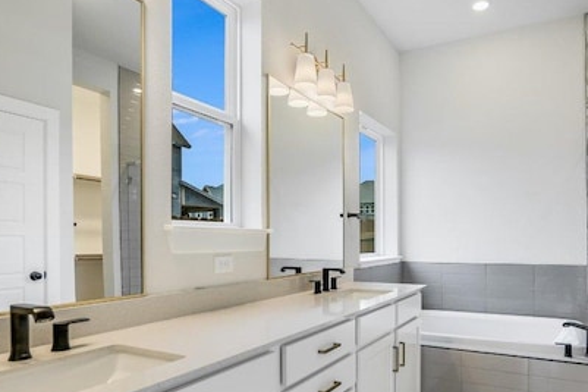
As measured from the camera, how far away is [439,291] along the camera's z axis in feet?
12.7

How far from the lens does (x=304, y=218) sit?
256 cm

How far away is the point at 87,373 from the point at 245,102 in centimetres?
151

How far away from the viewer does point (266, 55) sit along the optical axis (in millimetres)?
2346

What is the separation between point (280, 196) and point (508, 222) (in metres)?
2.30

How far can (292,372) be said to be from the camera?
52.9 inches

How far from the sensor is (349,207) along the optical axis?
3.13 metres

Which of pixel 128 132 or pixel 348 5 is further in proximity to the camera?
pixel 348 5

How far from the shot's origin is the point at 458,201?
12.8 ft

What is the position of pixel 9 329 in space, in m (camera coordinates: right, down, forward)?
(-0.75, 0.36, 1.21)

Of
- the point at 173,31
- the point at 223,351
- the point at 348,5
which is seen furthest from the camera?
the point at 348,5

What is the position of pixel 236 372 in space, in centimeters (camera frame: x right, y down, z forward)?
(-15, 45, 113)

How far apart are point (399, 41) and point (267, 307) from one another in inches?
119

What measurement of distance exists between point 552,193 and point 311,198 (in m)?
2.18

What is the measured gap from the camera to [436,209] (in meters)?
3.99

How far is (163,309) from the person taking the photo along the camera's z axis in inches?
64.6

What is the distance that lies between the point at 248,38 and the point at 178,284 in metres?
1.29

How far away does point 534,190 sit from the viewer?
11.7 ft

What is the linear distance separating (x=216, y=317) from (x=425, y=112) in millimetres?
3139

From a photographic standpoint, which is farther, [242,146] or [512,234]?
[512,234]

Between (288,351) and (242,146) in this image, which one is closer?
(288,351)

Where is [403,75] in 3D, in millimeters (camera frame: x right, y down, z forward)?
(1056, -1130, 4257)

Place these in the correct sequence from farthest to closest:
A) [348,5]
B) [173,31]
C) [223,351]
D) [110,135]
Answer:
1. [348,5]
2. [173,31]
3. [110,135]
4. [223,351]
